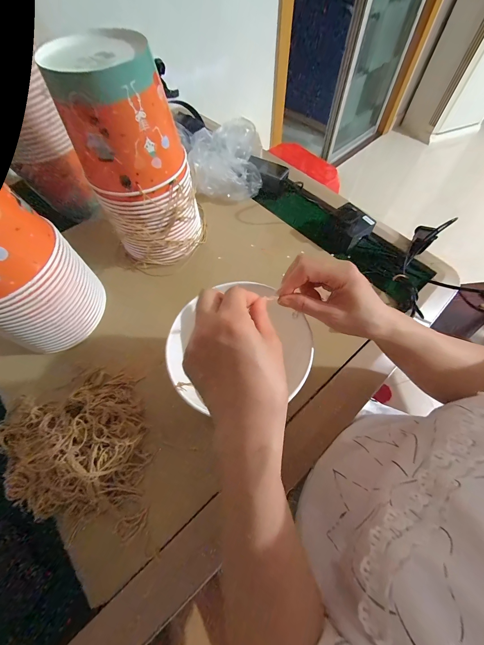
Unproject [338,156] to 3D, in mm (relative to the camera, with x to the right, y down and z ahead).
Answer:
(777, -1338, 2107)

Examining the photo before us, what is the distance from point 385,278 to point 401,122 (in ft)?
7.686

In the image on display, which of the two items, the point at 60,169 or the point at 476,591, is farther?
the point at 60,169

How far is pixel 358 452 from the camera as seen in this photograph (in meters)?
0.334

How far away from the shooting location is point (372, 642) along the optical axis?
17.4 centimetres

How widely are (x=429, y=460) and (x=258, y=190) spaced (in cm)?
55.6

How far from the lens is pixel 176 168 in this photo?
0.410m

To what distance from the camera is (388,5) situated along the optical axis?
1.373m

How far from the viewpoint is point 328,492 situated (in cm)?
32.2

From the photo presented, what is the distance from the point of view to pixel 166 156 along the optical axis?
382mm

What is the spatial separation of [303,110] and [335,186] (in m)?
1.554

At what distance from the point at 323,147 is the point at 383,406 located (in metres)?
2.275

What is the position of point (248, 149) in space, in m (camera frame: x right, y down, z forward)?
(0.014, -0.370, 0.558)

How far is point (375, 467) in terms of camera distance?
0.306 m

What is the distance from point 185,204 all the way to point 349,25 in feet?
6.613

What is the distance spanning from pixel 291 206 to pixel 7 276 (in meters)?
0.512

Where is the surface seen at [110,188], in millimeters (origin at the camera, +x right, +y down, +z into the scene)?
(-193, -197, 385)

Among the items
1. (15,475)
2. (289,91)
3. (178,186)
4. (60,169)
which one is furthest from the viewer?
(289,91)

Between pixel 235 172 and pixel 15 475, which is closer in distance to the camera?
pixel 15 475

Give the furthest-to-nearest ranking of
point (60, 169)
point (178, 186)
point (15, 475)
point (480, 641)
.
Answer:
1. point (60, 169)
2. point (178, 186)
3. point (15, 475)
4. point (480, 641)

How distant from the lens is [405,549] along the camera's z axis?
0.187m

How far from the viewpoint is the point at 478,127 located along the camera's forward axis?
6.093 ft

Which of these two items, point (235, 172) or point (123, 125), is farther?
point (235, 172)
